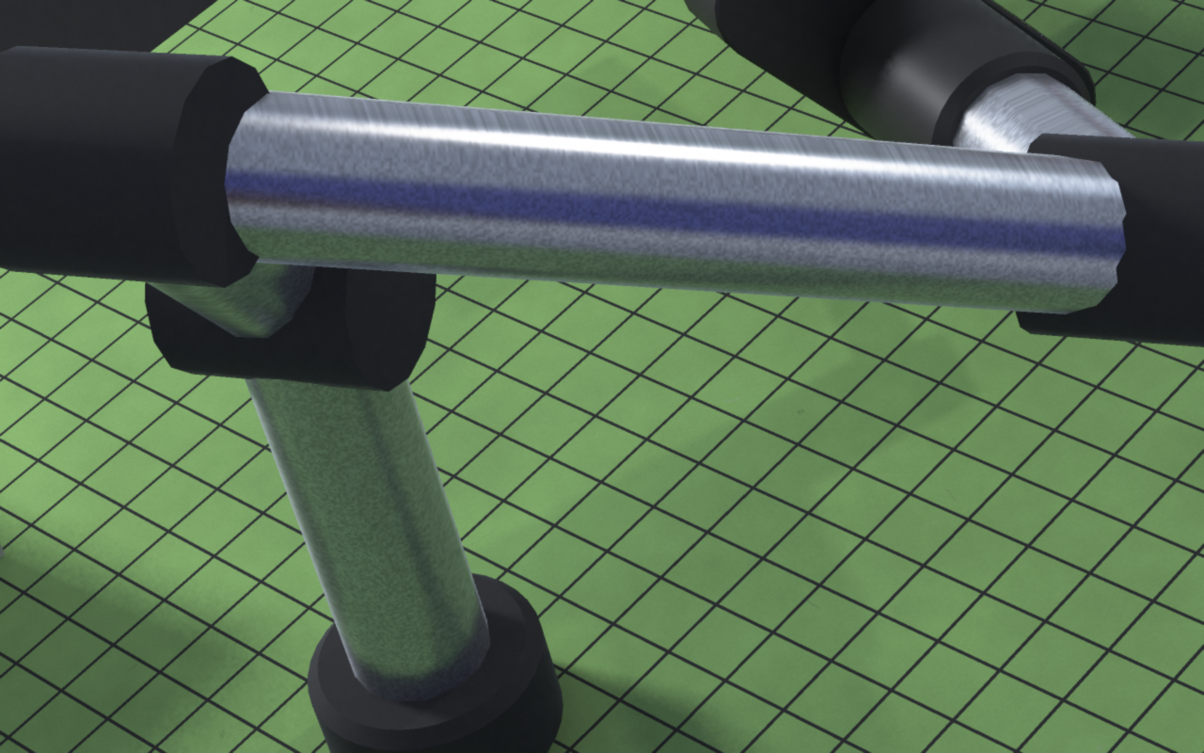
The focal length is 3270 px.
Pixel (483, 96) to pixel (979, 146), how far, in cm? 32.9 centimetres
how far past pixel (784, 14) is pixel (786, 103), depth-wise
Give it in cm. 20.1 centimetres
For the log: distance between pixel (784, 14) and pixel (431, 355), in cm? 20.0 centimetres
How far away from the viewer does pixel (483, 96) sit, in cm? 116.9 centimetres
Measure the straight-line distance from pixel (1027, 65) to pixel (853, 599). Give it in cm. 16.6 centimetres
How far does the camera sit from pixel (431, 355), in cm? 106.7 centimetres
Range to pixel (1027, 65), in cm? 88.5 centimetres
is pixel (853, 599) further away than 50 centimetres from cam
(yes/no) Yes
